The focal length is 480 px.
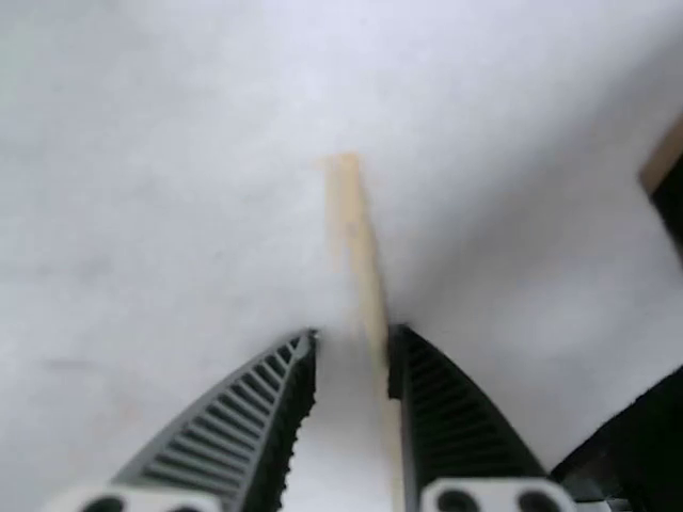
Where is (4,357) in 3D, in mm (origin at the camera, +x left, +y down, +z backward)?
(83, 25, -119)

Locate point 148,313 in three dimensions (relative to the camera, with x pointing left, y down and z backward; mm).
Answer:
(46, 14, -116)

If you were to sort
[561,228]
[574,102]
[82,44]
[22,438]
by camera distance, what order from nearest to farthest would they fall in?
[82,44], [574,102], [561,228], [22,438]

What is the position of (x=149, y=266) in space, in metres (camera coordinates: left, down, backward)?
(0.042, 0.002, -0.107)

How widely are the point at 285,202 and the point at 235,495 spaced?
5.7cm

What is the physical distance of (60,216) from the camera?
9.6cm

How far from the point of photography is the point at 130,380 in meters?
0.130

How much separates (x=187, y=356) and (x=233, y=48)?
0.262 feet

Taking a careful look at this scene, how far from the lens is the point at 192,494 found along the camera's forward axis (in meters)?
0.078

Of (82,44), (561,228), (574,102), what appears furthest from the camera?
(561,228)

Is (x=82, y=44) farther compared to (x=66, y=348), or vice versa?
(x=66, y=348)

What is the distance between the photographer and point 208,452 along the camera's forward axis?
0.089 meters

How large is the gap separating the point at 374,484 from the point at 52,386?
120 mm

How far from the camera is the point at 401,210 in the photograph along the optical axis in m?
0.110

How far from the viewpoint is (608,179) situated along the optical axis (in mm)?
114

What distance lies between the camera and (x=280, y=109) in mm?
90

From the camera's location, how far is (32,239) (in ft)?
0.322

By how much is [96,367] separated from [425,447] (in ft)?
0.285

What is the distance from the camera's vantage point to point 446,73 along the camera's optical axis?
0.298 ft

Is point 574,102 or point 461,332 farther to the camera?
point 461,332

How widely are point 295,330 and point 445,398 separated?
0.045 m

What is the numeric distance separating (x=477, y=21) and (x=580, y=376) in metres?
0.123

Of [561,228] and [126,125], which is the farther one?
[561,228]
